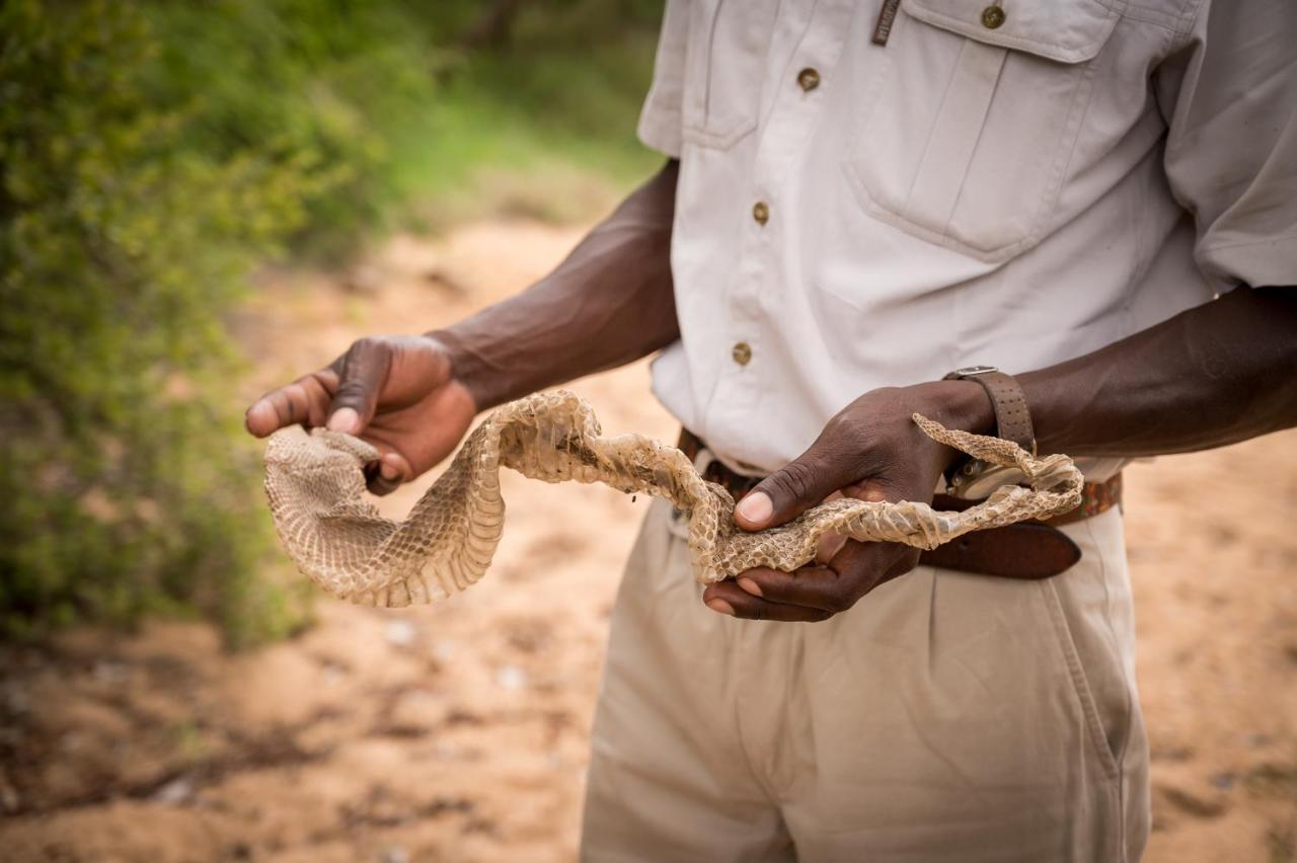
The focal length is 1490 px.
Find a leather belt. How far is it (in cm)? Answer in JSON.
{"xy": [973, 546], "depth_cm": 97.6}
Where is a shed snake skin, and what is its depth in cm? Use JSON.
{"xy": [584, 455], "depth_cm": 96.8}
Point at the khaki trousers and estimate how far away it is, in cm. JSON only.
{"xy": [873, 719], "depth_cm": 100.7}
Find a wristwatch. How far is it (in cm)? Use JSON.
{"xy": [1006, 429], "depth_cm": 90.6}
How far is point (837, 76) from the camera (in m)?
1.005
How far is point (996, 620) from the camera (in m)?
0.988
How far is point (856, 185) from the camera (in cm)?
98.9
